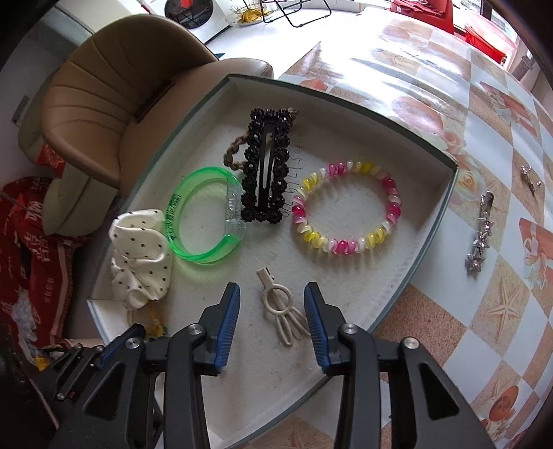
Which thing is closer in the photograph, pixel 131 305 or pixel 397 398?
pixel 397 398

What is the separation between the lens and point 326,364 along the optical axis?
0.06 meters

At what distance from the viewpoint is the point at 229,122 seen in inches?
7.19

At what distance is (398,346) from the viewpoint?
0.06 metres

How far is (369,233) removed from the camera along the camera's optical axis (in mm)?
126

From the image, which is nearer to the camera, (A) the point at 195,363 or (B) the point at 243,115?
(A) the point at 195,363

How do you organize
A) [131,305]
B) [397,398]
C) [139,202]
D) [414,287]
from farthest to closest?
[139,202]
[131,305]
[414,287]
[397,398]

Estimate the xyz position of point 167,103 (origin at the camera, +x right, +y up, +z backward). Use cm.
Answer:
(-28.2, 36.0, -44.6)

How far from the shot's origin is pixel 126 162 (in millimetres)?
456

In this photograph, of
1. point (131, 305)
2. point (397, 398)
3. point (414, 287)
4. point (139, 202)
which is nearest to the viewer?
point (397, 398)

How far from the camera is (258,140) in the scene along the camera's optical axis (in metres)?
0.13

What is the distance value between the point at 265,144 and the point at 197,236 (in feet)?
0.29

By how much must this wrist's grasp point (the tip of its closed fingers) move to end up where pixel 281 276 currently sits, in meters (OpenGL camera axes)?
(0.006, 0.010, -0.010)

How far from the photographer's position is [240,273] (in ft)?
0.49

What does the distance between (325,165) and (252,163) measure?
5.2 cm

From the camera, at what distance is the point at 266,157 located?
0.13 meters

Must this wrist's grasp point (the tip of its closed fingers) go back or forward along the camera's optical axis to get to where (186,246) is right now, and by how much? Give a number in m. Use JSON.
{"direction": "forward", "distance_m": 0.038}

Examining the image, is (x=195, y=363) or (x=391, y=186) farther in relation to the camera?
(x=391, y=186)

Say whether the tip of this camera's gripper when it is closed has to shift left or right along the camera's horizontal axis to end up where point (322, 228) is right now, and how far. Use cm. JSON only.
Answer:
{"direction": "right", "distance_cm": 3.3}

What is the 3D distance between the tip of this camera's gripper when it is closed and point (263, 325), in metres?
0.03

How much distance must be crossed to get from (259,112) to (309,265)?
109mm

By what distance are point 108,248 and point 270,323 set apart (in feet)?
0.57

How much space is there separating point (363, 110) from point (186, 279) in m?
0.18

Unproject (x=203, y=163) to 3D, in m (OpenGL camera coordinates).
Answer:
(-0.062, 0.068, -0.182)

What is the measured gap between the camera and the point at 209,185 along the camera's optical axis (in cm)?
17.2

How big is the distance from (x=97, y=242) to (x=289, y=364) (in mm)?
1537

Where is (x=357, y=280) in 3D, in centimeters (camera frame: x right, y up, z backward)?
(5.4, -2.8, -12.4)
